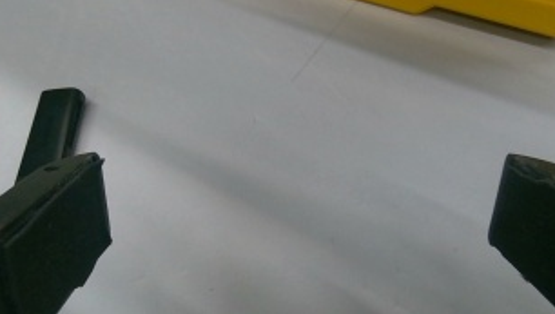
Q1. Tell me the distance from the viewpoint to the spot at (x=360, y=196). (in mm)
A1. 148 millimetres.

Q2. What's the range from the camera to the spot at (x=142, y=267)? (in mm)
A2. 132 millimetres.

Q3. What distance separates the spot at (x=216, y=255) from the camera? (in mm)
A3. 135 millimetres.

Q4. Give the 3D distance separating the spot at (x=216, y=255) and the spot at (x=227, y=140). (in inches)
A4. 2.0 inches.

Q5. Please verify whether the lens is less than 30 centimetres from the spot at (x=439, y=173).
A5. Yes.

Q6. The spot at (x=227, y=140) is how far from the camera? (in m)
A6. 0.164 metres.

